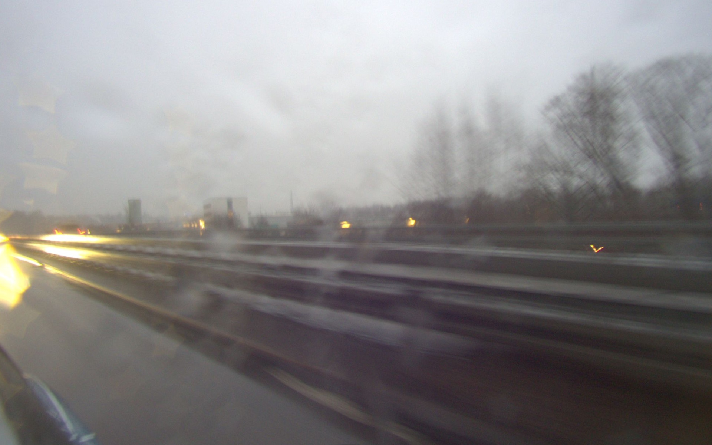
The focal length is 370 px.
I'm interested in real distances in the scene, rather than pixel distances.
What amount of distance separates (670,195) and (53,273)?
42404mm

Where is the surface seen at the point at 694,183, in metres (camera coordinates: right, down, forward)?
(24.67, -2.66, 26.57)

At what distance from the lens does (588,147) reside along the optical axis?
29.2 metres

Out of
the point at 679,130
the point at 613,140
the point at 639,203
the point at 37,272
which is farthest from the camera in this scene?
the point at 639,203

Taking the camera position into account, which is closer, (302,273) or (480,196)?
(302,273)

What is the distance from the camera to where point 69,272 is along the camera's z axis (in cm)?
1311

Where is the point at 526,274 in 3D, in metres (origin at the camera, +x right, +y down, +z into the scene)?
(1.46, 0.43, 3.07)

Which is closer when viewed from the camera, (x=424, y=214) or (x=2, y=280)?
(x=2, y=280)

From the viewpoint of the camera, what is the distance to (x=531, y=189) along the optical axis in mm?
20571

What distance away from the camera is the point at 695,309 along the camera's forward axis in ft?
9.15

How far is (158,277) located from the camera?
916cm

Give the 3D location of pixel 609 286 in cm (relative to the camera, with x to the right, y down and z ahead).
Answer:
(191, 47, 273)

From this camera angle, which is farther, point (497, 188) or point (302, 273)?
point (497, 188)

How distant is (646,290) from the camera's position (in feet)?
8.40

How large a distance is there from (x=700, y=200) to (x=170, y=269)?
3621 centimetres

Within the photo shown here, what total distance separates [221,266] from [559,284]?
6.14 metres

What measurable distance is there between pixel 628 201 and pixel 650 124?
6349 millimetres

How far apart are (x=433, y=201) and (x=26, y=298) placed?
59.4 ft

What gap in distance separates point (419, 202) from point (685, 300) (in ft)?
73.2

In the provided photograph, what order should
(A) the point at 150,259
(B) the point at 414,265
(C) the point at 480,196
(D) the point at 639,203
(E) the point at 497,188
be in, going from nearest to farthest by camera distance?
1. (B) the point at 414,265
2. (A) the point at 150,259
3. (E) the point at 497,188
4. (C) the point at 480,196
5. (D) the point at 639,203

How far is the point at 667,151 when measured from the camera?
95.3 ft

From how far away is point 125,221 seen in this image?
178ft

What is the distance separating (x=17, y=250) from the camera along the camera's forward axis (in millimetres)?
30074
